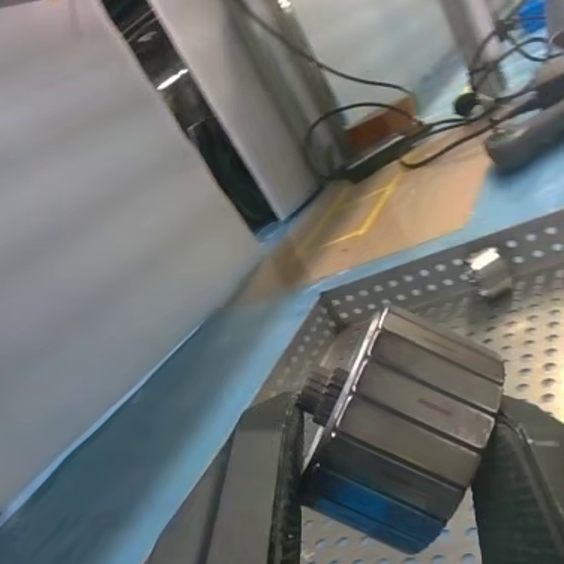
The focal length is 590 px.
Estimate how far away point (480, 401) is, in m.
0.09
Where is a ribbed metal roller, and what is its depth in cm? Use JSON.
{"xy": [407, 414], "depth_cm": 8.4}
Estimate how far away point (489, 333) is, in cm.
39.7
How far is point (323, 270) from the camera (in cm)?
70.6
